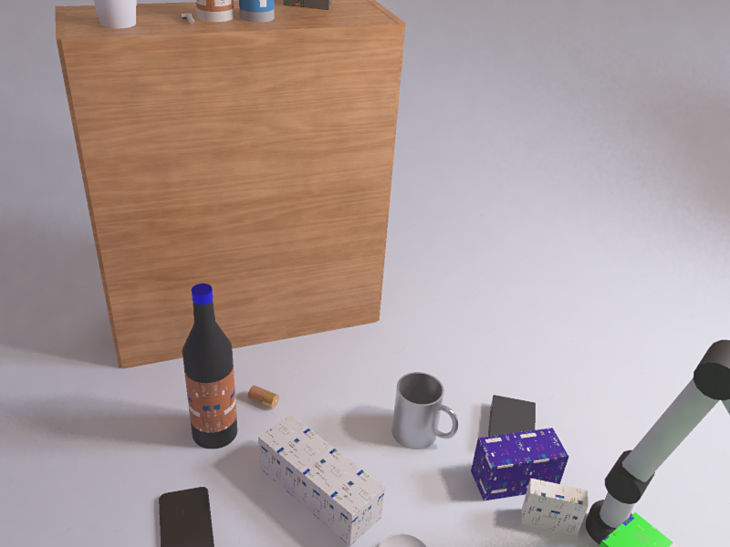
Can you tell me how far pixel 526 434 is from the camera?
1.134 metres

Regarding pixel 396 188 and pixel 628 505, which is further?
pixel 396 188

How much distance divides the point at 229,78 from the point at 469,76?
1838mm

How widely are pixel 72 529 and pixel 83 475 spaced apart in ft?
0.322

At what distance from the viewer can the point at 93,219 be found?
3.729 feet

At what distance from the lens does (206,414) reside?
112.9 cm

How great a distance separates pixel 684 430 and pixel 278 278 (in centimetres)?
73.1

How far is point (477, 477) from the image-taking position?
1.138 meters

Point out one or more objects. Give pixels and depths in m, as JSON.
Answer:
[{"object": "mug", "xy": [419, 418], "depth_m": 1.158}, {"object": "battery", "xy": [263, 397], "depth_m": 1.249}, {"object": "bottle", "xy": [209, 376], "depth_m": 1.083}, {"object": "box", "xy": [517, 462], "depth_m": 1.085}]

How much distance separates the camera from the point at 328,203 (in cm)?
127.0

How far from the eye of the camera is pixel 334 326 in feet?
4.728

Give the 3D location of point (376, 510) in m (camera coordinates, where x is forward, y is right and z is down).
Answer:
(1.057, 0.017, 0.352)

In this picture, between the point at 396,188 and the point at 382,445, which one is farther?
the point at 396,188

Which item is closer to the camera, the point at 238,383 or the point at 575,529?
the point at 575,529

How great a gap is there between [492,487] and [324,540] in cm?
27.1

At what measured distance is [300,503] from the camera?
109.8 cm

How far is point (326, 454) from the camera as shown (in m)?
1.087

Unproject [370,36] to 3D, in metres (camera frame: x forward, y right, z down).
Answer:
(1.119, 0.008, -0.375)
